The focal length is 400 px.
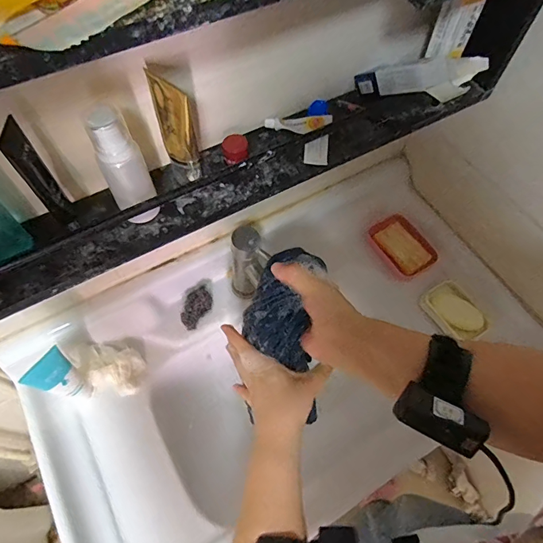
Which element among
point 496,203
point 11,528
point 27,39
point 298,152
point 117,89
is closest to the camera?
point 27,39

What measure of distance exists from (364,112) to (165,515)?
0.657 metres

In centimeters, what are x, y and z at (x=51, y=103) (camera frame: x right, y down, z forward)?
(-20.6, -15.7, 37.4)

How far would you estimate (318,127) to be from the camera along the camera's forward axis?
0.525 meters

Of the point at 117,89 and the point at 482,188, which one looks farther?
the point at 482,188

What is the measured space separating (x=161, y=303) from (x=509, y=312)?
0.630 m

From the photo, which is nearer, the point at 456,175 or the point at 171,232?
the point at 171,232

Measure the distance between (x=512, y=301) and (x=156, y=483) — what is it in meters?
0.685

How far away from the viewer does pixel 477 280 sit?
2.493 ft

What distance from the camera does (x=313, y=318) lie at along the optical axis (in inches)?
16.14

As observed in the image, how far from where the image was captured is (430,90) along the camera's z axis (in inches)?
18.14

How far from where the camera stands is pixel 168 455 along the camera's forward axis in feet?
2.113

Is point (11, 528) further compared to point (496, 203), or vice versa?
point (11, 528)

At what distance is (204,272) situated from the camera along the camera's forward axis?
2.459 ft

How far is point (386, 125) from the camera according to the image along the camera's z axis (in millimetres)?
557

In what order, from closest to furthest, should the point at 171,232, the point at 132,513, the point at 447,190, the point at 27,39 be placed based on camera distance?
the point at 27,39 < the point at 171,232 < the point at 132,513 < the point at 447,190

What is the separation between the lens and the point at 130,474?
2.032 ft

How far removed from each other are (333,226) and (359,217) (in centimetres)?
5.9

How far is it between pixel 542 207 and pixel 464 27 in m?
0.291

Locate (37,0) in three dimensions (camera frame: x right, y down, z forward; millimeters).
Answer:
(-151, -175, 258)

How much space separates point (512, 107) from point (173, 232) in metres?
0.508

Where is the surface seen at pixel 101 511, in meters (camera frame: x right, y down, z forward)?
(-0.249, 0.350, 0.585)

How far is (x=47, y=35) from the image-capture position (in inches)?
9.90
